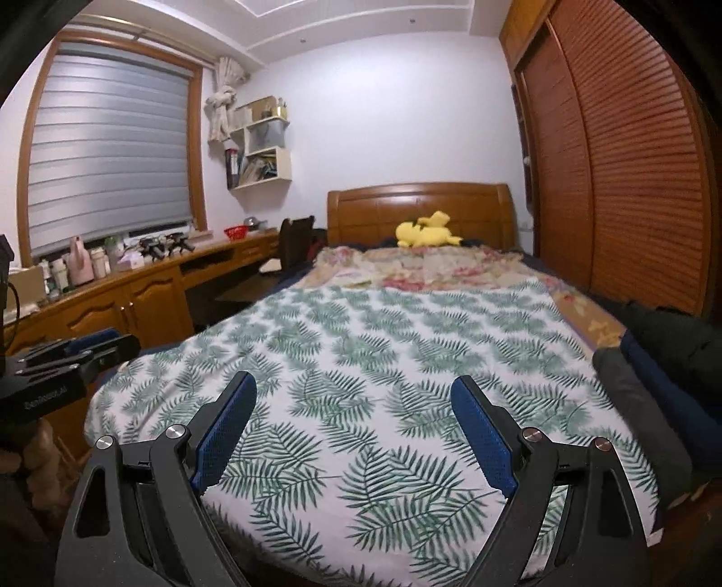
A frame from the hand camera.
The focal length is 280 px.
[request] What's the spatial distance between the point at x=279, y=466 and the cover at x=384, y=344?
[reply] 0.45 m.
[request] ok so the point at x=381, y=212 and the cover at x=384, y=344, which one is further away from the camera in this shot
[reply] The point at x=381, y=212.
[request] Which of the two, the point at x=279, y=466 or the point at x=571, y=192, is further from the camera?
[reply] The point at x=571, y=192.
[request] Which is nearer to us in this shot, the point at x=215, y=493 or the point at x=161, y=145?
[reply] The point at x=215, y=493.
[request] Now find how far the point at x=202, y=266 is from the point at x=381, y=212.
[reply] 1.35 m.
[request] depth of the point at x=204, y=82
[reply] 1.57 m.
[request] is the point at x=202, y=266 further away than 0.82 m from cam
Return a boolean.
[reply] True
